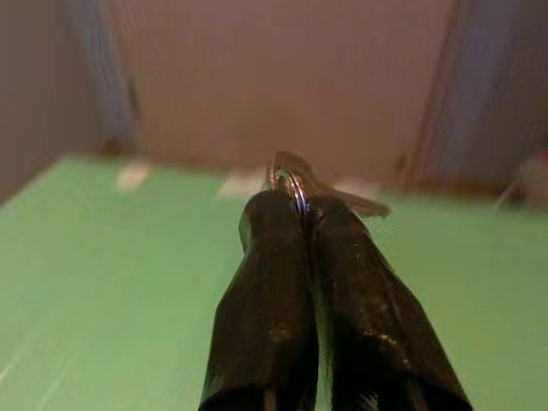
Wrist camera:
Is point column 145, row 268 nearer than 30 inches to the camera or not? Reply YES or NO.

YES

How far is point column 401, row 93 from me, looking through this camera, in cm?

91.2 centimeters

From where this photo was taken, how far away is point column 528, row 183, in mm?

870 millimeters

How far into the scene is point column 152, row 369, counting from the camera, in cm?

28.0 centimeters

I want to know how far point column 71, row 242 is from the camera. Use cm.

38.6 centimeters

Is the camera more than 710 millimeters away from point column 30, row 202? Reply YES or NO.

NO

